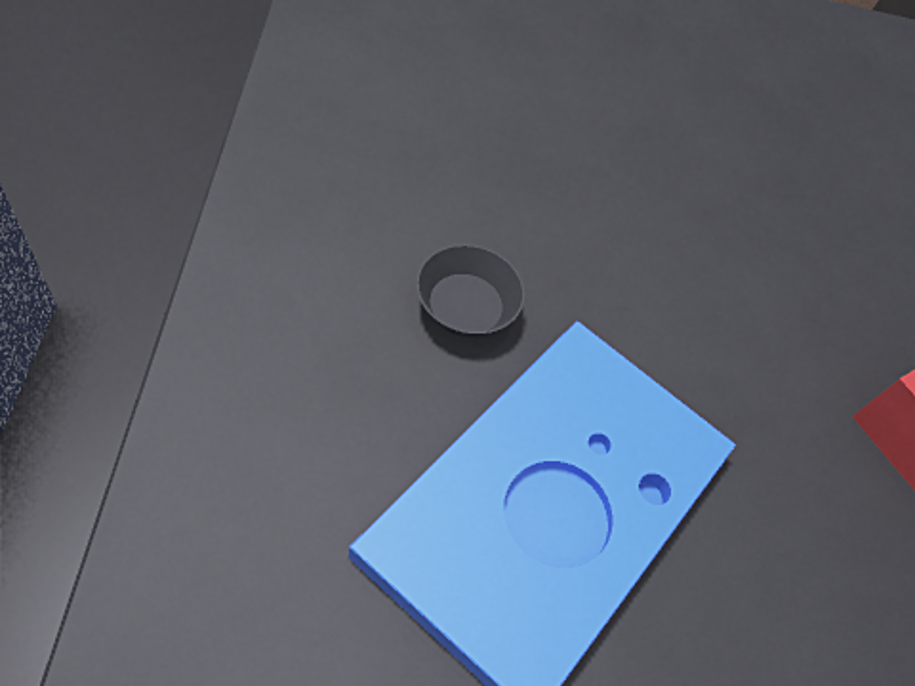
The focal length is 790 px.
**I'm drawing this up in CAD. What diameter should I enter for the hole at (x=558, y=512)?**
0.047m

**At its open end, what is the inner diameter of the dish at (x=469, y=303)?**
0.050m

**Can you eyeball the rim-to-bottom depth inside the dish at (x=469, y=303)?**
0.013m

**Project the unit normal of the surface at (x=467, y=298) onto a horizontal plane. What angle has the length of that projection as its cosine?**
90°

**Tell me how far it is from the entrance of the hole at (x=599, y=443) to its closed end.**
0.007m

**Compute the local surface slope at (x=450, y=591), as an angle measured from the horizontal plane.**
0°

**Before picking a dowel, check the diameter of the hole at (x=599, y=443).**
0.010m

